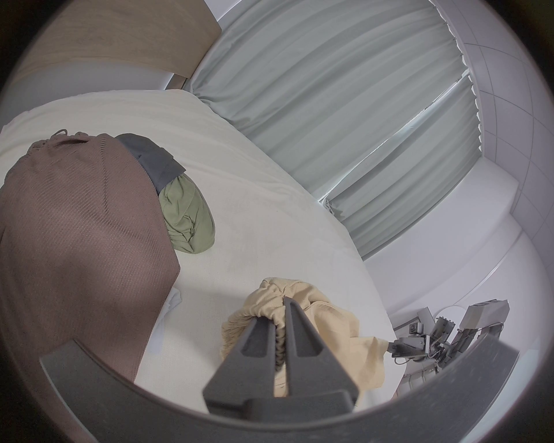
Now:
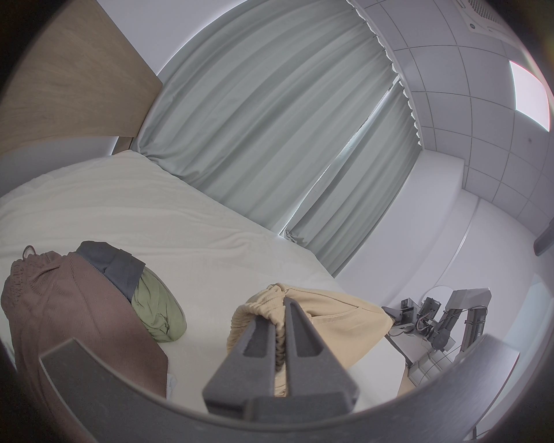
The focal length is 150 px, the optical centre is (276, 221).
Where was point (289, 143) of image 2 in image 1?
[349, 107]
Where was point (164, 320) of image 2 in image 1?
[191, 224]
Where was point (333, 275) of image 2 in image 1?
[363, 258]
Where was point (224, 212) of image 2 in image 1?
[269, 162]
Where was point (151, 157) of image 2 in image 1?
[203, 99]
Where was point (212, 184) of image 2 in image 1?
[261, 134]
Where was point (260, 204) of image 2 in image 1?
[307, 164]
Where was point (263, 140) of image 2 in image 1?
[321, 97]
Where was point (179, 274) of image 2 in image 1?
[218, 193]
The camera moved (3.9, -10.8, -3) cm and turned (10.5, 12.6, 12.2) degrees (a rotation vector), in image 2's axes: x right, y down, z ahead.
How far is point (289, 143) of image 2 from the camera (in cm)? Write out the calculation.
In image 1: (349, 107)
Lens distortion: too large to triangulate
Depth ≈ 110.5 cm
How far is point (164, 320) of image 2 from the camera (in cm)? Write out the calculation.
In image 1: (191, 224)
Lens distortion: too large to triangulate
Depth ≈ 20.1 cm
